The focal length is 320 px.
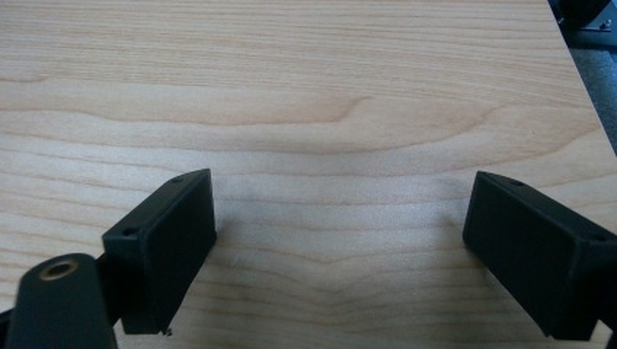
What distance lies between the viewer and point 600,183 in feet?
0.40

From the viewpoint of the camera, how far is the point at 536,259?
2.72 inches

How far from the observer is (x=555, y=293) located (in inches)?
2.55

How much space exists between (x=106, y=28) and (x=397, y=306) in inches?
7.50

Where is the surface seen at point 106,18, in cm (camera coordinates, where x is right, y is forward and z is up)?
(-10.8, 16.8, 8.4)

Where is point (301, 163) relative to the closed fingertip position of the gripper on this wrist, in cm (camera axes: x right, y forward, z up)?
(-1.1, 1.5, 1.1)

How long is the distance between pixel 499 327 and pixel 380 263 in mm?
42

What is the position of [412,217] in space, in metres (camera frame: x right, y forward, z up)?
(0.039, 0.117, -0.016)

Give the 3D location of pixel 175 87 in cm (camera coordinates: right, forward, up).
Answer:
(-6.1, 14.6, 4.0)

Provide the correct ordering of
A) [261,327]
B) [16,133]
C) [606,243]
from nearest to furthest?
[606,243], [261,327], [16,133]

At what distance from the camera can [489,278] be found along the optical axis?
108 millimetres

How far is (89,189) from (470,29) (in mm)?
185

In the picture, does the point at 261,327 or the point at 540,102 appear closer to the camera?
the point at 261,327

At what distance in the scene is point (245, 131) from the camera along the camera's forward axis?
135mm

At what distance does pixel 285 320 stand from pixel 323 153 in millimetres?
64

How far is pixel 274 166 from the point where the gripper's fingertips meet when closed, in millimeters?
29

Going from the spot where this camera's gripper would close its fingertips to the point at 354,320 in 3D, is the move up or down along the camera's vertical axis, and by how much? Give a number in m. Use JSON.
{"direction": "down", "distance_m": 0.041}

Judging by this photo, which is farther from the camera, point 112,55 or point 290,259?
point 112,55

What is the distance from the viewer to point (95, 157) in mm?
130

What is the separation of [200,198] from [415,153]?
0.09 meters

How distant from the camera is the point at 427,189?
0.400 feet

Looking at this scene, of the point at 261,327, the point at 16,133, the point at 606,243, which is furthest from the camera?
the point at 16,133

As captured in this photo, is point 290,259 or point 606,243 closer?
point 606,243

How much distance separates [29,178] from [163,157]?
5.3cm

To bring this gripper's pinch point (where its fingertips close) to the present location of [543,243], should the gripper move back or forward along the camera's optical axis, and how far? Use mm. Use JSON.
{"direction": "back", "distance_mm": 45}

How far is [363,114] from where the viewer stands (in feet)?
0.45

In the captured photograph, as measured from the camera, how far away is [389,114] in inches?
5.34
